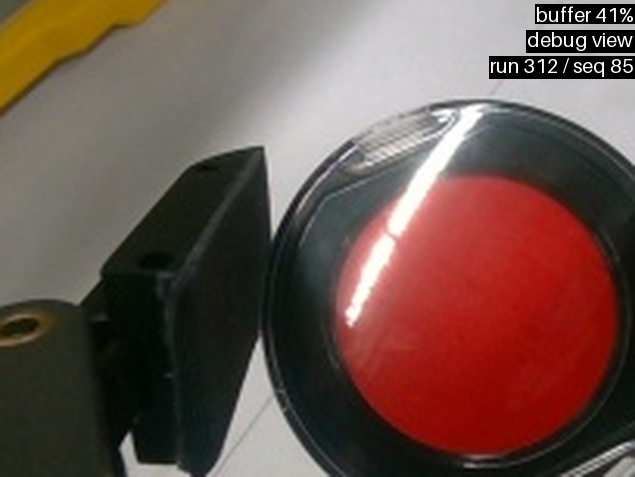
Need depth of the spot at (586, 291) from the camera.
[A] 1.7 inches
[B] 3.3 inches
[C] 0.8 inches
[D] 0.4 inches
[B] 3.3 inches
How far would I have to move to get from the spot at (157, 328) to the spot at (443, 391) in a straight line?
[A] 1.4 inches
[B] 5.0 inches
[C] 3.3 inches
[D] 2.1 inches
[A] 1.4 inches
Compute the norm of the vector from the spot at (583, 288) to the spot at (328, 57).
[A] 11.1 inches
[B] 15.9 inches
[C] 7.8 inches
[C] 7.8 inches
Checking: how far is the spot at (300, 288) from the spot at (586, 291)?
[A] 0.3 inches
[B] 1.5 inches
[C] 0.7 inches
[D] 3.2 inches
[B] 1.5 inches
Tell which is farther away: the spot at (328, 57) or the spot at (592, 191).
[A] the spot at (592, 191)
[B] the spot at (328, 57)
[B] the spot at (328, 57)
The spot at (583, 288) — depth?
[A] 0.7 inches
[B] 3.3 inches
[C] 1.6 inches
[B] 3.3 inches
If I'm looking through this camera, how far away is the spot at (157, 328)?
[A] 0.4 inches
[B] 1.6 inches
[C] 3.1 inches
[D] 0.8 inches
[C] 3.1 inches
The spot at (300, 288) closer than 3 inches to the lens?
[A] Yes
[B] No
[B] No
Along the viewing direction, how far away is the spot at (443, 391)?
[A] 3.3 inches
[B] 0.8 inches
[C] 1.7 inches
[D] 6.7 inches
[A] 3.3 inches
